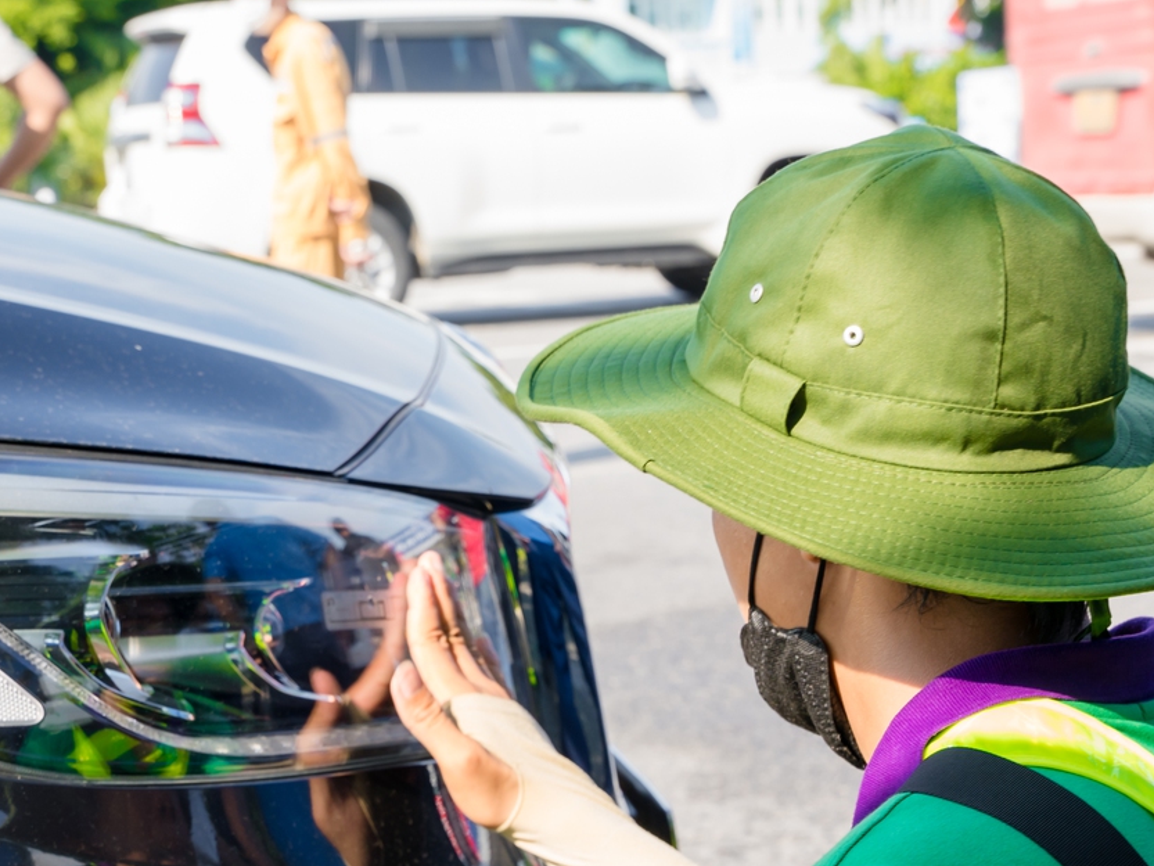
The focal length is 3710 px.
how far away is pixel <214, 707> from the camera in this shot
Answer in metres. Answer: approx. 2.00 metres
how far away is the headlight lens at pixel <22, 589> from the camera in this shot
Answer in metres. Answer: approx. 1.94 metres
how far away is the black face mask at pixel <795, 667> from the camera in this shot
Answer in metres. Answer: approx. 1.75 metres
